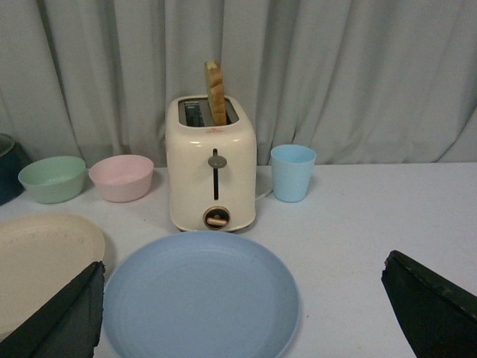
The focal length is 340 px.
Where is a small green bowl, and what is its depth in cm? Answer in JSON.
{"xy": [58, 171], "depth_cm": 67.8}
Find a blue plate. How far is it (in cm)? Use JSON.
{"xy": [200, 305], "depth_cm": 40.8}
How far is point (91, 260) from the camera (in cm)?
47.4
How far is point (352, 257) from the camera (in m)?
0.479
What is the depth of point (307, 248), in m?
0.499
